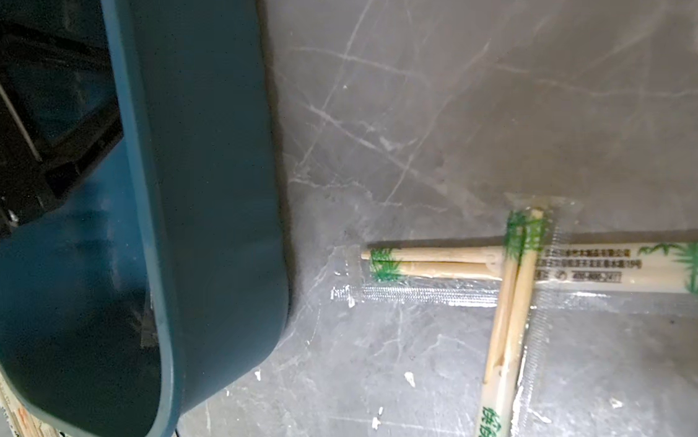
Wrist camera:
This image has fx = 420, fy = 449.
**Farther one, the spot at pixel (62, 401) or the spot at pixel (499, 187)?**
the spot at pixel (62, 401)

**Which sits further from the lens, the spot at pixel (664, 201) or the spot at pixel (320, 334)?**
the spot at pixel (320, 334)

**Guess how far the spot at pixel (596, 216) is from the lens.**
11.6 cm

**Straight-line distance, the spot at pixel (264, 287) to the spot at pixel (320, 334)?**
3.2 cm

